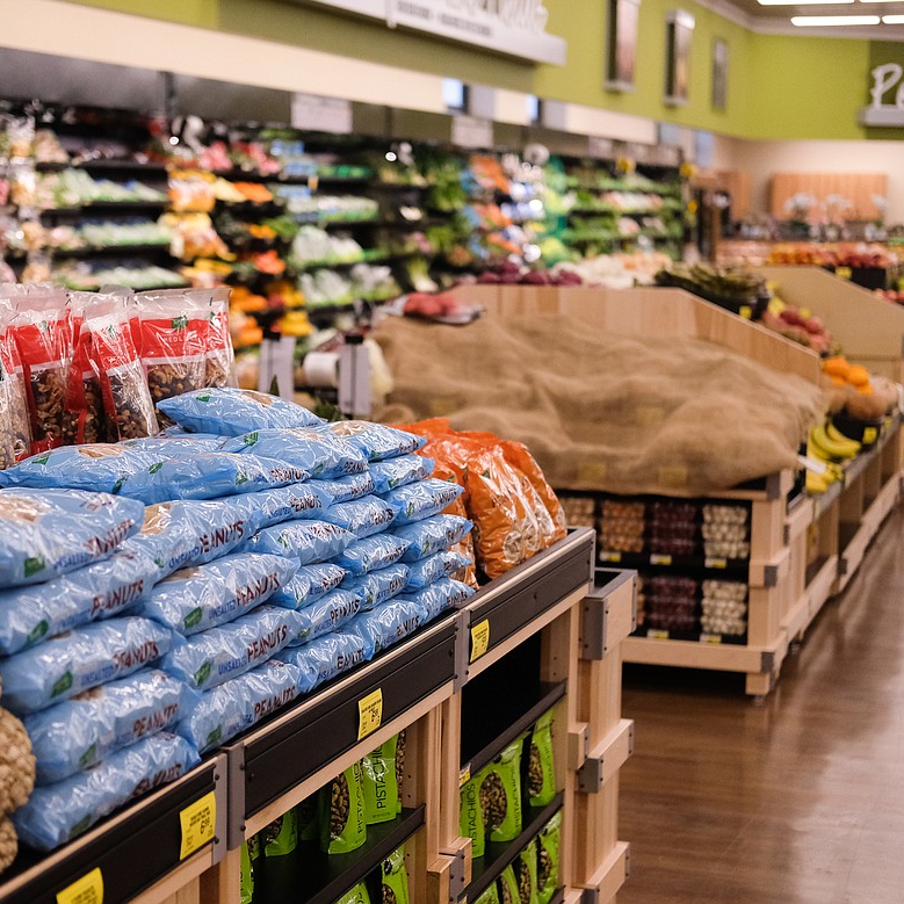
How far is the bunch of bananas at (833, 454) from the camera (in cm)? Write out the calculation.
Edge pixels: (843, 433), (806, 488)
Real span ≈ 31.8 cm
Apparent span = √((843 − 806)² + (488 − 433)²) = 66 px
Focal length ≈ 1410 px
Depth = focal length × real span / apparent span = 1410 × 31.8 / 66 = 679.4 cm
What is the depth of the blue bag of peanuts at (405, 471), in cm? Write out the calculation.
Edge pixels: (371, 479), (435, 463)
Real span ≈ 10.5 cm
Apparent span = √((435 − 371)² + (479 − 463)²) = 66 px
Depth = focal length × real span / apparent span = 1410 × 10.5 / 66 = 224.3 cm
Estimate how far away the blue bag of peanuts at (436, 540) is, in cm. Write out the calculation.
Edge pixels: (407, 544), (472, 525)
Real span ≈ 10.9 cm
Apparent span = √((472 − 407)² + (544 − 525)²) = 68 px
Depth = focal length × real span / apparent span = 1410 × 10.9 / 68 = 226.0 cm
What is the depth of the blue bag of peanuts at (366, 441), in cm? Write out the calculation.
Edge pixels: (316, 428), (417, 450)
Real span ≈ 16.6 cm
Apparent span = √((417 − 316)² + (450 − 428)²) = 103 px
Depth = focal length × real span / apparent span = 1410 × 16.6 / 103 = 227.2 cm
